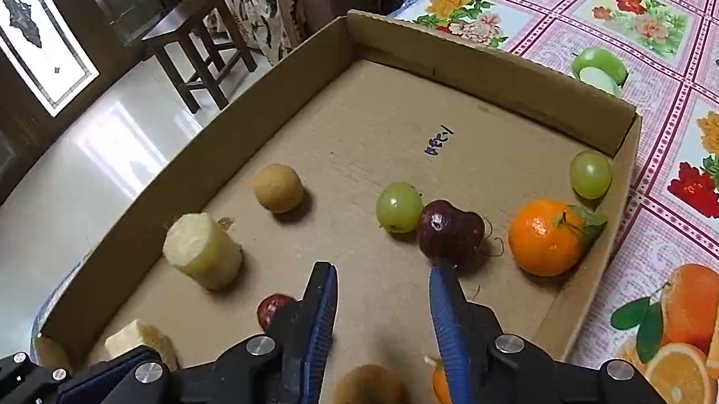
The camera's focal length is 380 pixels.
check: width of the small round tan fruit at x=278, y=190 < 0.06 m?
yes
